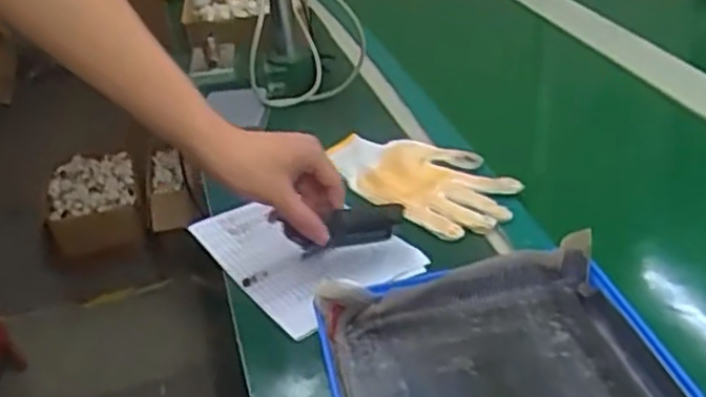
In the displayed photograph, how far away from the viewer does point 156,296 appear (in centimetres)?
192.8

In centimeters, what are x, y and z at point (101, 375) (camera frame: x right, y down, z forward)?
(-62.0, 43.5, 184.8)

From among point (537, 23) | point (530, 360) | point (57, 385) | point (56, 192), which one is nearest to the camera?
point (530, 360)

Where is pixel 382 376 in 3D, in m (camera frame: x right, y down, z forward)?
(0.023, 0.136, 0.575)

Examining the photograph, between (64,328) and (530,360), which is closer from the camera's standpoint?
(530,360)

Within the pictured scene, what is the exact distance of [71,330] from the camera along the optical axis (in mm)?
1954

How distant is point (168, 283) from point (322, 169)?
136.6 centimetres

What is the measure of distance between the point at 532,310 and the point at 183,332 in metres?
1.357

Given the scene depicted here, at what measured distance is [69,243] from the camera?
80.50 inches

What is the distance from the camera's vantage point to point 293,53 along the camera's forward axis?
3.455 ft

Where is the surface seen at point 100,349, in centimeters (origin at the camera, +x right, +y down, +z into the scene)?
(-63.9, 38.1, 189.5)

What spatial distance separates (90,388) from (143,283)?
11.26 inches

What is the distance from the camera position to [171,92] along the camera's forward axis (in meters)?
0.601

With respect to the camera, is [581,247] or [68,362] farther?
[68,362]

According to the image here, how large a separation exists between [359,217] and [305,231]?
0.057 m

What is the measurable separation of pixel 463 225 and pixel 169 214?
4.428ft

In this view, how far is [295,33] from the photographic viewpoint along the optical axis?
1.059 meters

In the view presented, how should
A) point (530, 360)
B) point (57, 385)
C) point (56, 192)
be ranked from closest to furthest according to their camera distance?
point (530, 360) → point (57, 385) → point (56, 192)

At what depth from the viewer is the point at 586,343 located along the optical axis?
58.2cm

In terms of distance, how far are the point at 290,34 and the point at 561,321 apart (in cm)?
60.9

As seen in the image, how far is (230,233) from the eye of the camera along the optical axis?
773 millimetres

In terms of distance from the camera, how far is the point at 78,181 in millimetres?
2094

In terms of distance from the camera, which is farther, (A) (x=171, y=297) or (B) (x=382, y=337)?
(A) (x=171, y=297)
